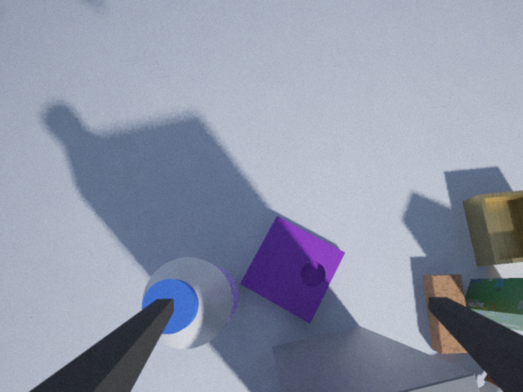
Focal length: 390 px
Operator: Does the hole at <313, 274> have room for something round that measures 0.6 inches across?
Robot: Yes
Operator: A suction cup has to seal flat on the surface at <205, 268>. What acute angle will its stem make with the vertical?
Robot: Around 64°
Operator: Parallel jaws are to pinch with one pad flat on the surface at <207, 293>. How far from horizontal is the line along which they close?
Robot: Around 27°
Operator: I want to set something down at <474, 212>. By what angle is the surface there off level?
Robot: Around 90°
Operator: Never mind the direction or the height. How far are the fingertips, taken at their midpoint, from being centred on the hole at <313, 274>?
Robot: Around 1.7 inches
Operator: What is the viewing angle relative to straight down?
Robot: Around 13°
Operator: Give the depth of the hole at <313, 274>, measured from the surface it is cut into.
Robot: Around 0.4 inches
